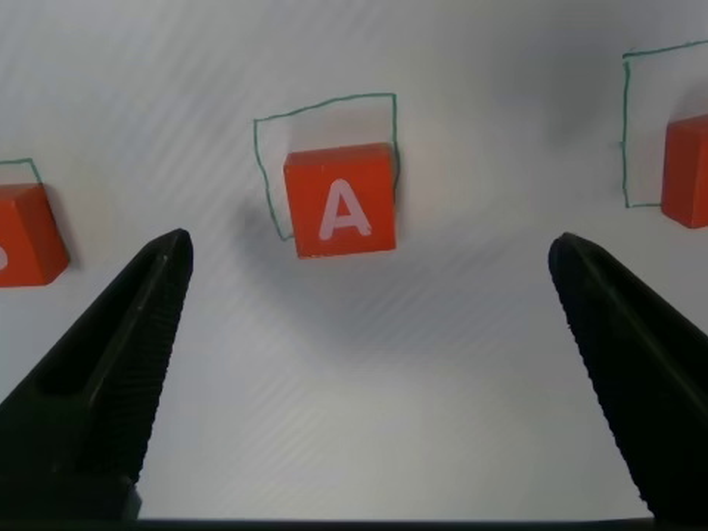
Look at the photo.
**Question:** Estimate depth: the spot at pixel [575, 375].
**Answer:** Approximately 0.186 metres.

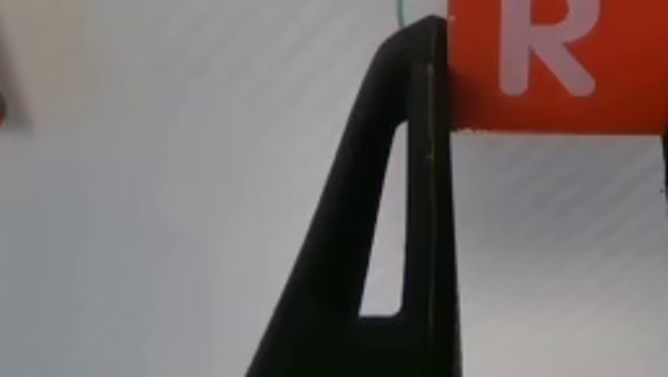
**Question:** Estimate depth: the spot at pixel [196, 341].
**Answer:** Approximately 0.185 metres.

